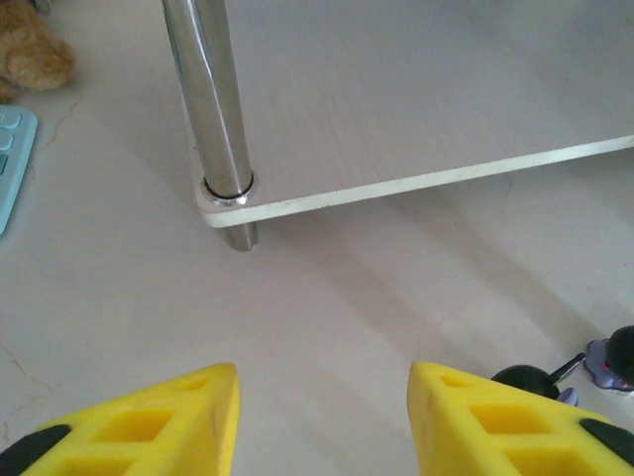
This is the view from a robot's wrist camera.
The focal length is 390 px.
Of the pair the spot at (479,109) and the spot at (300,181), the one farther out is the spot at (479,109).
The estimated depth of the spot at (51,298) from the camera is 24.6 centimetres.
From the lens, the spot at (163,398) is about 7.3 centimetres away.
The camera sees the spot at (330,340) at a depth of 24.6 centimetres.
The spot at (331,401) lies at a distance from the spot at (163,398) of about 17.4 centimetres.
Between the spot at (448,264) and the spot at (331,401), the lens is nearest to the spot at (331,401).
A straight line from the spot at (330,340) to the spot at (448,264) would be 10.2 centimetres long.
